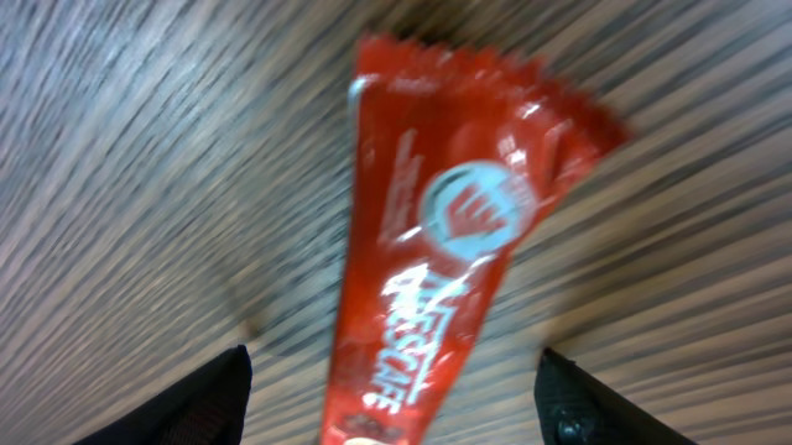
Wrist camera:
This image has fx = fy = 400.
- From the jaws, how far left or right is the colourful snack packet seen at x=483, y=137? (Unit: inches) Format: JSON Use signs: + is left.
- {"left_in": -0.5}
